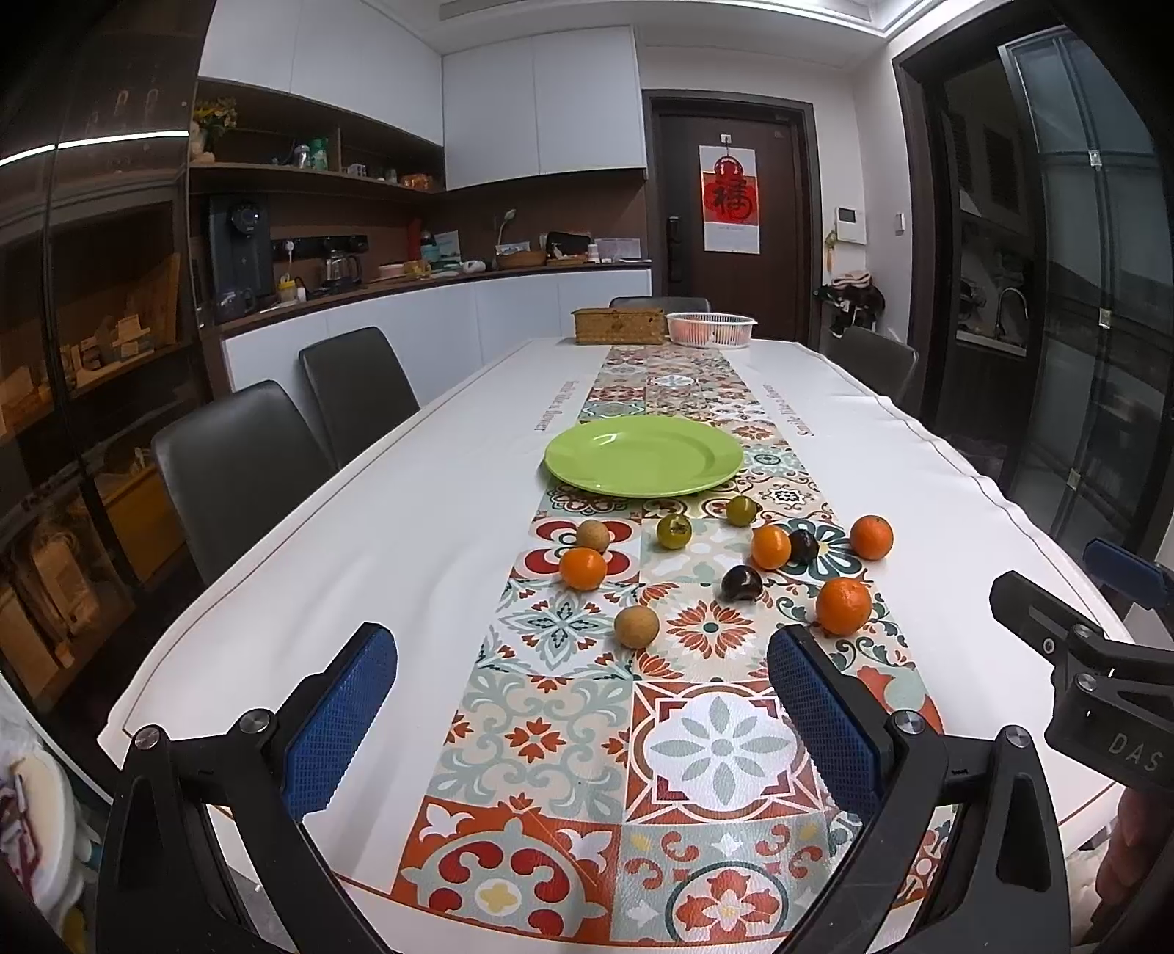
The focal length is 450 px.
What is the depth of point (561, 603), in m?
0.312
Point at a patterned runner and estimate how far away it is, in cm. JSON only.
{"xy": [613, 793], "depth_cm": 18.4}
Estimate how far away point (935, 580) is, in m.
0.287
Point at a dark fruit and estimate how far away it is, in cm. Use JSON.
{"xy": [739, 584], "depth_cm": 29.0}
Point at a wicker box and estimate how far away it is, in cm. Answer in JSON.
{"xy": [596, 326], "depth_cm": 120.4}
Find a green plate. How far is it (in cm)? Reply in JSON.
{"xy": [642, 455], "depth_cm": 51.3}
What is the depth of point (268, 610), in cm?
30.4
